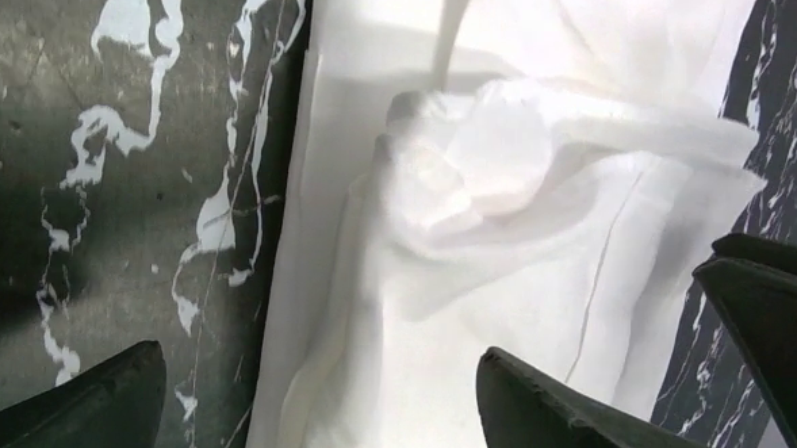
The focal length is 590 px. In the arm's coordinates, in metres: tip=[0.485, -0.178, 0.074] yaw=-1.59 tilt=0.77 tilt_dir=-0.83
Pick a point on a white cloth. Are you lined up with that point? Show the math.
White cloth: at (547, 198)
Going straight down, the gripper lands at: (223, 289)
Gap right in the image ~ 0.119 m
Gap up in the image ~ 0.021 m
Image right, in the arm's axes = (cos(yaw), sin(yaw)) = (cos(-1.59), sin(-1.59)) = (-0.019, -1.000)
Image up, in the arm's axes = (-sin(yaw), cos(yaw)) = (1.000, -0.019)
Move = gap right * image right + gap up * image up = 0.119 * (-0.019, -1.000) + 0.021 * (1.000, -0.019) = (0.019, -0.119) m
Goal = tip + move = (0.485, -0.178) + (0.019, -0.119) = (0.504, -0.297) m
Distance to move = sqrt(0.019**2 + (-0.119)**2) = 0.121 m
Lined up (within 0.02 m)? 0.121 >= 0.02, so no
